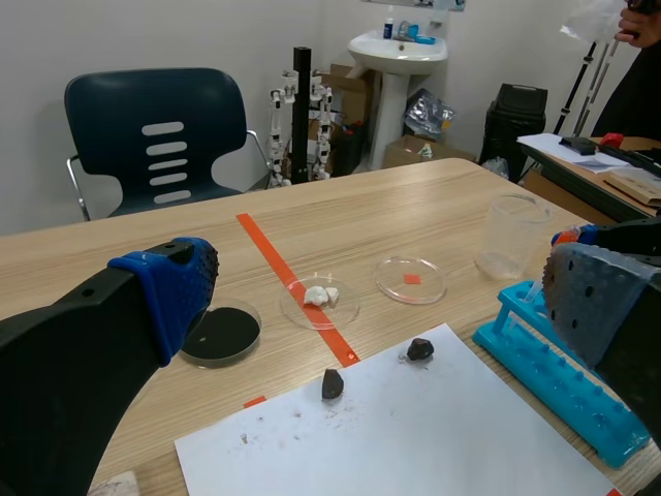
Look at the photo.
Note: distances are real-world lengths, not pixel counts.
The estimated distance from the spot at (238,110) to the spot at (545,218) is 891 millimetres.
A straight line from the spot at (231,112) to the spot at (94,53) would be 389 millimetres long.
The spot at (208,42) has a depth from the camera of 1417 millimetres.
The spot at (94,53) sits 1070 millimetres from the camera.
In camera coordinates, the spot at (545,218) has a depth of 485 millimetres.
The distance from the spot at (208,42) to the spot at (201,192) is 592 millimetres.
